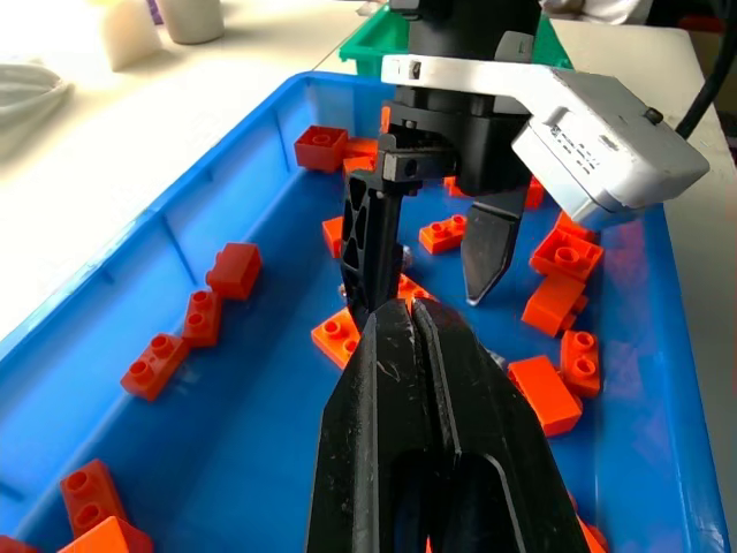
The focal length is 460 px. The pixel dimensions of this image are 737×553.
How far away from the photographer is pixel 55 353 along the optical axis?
0.172 metres

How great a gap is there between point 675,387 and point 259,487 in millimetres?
149

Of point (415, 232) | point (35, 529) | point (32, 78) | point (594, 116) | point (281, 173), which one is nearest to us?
point (594, 116)

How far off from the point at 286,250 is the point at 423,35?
0.147m

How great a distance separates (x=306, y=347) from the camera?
0.219 metres

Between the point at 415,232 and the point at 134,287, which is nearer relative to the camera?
the point at 134,287

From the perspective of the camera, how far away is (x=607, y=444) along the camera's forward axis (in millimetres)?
171

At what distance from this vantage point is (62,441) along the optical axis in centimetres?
17.9

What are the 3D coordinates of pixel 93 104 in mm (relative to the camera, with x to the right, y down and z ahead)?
(-259, -169, 426)

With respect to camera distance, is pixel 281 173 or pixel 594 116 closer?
pixel 594 116

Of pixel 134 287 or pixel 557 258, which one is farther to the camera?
pixel 557 258

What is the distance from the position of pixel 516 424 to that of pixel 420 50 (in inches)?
5.39

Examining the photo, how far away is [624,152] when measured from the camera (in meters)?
0.107

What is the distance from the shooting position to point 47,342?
16.8cm

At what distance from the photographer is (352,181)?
0.570ft

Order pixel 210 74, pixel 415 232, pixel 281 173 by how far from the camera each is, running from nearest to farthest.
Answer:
1. pixel 415 232
2. pixel 281 173
3. pixel 210 74

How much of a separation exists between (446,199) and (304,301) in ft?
0.386

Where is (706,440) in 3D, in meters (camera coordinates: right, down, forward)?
(0.096, 0.045, 0.126)

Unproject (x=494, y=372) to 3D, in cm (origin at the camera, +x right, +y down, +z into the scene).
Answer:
(2.0, 1.4, 7.0)

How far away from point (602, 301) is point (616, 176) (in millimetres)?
131

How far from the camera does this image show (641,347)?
16.3 centimetres

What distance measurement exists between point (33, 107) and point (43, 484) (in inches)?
14.38

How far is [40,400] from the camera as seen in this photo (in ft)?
0.554
